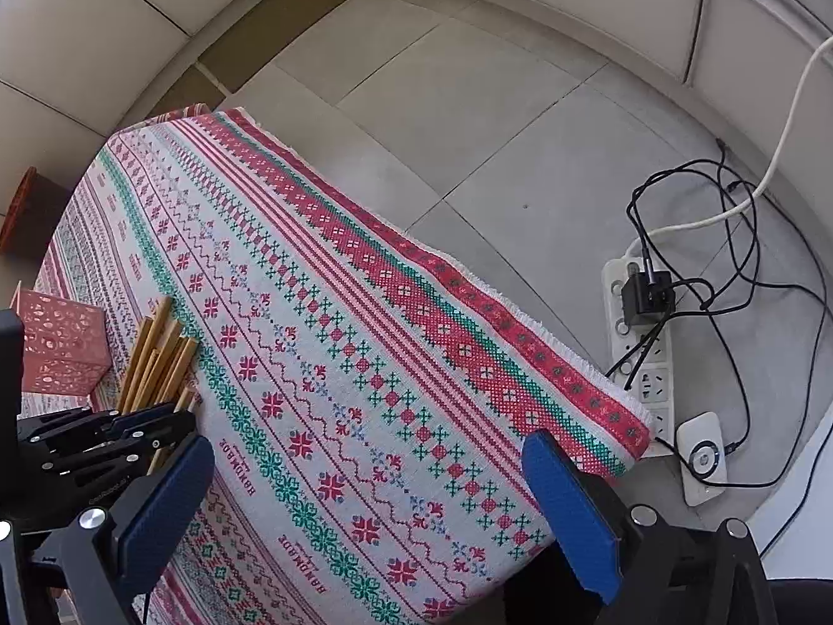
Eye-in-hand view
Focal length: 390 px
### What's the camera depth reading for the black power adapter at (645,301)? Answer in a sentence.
The estimated depth of the black power adapter at (645,301) from the camera is 10.6 inches.

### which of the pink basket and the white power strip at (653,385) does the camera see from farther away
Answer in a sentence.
Comparing how far the pink basket and the white power strip at (653,385) are from the camera, the farther is the white power strip.

